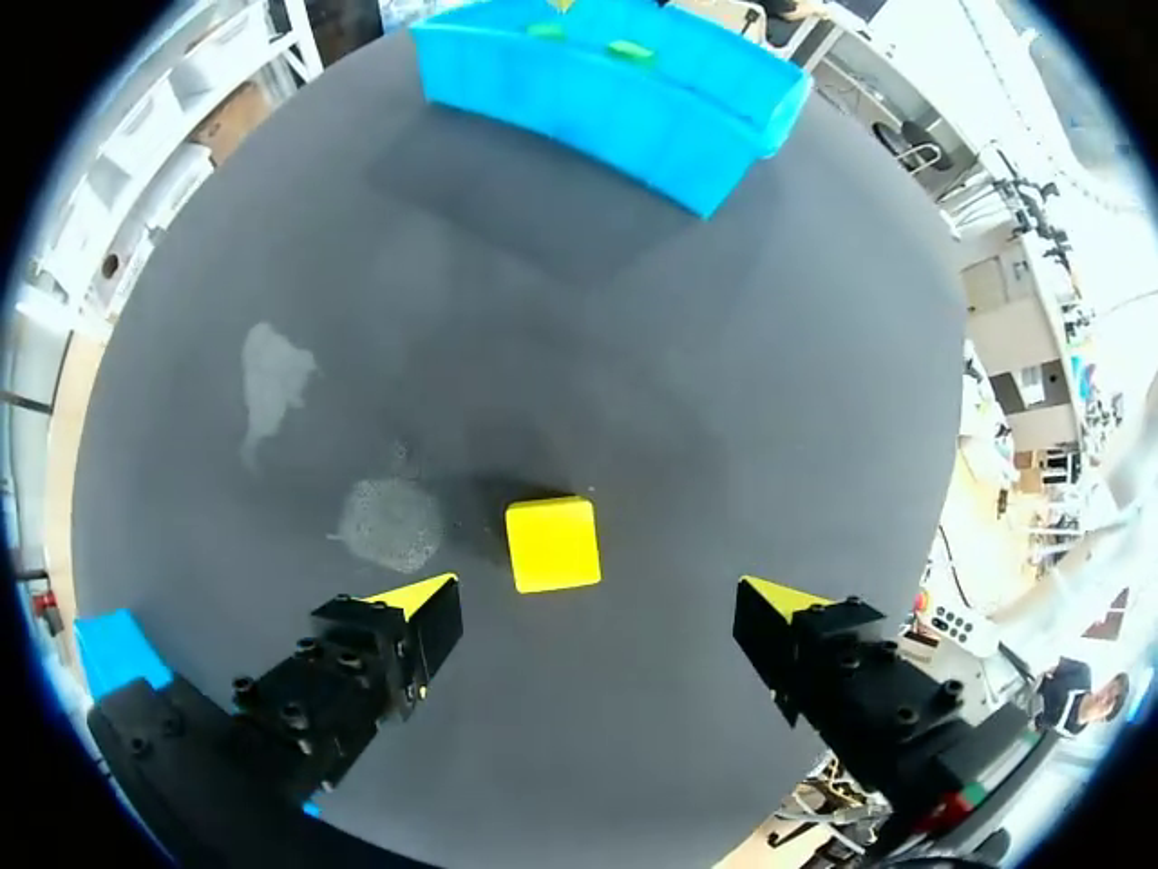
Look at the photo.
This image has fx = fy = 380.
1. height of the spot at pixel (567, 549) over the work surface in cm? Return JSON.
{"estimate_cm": 3.3}
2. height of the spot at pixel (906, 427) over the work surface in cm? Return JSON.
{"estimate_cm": 0.0}
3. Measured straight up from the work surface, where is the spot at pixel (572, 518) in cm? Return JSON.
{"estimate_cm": 3.2}
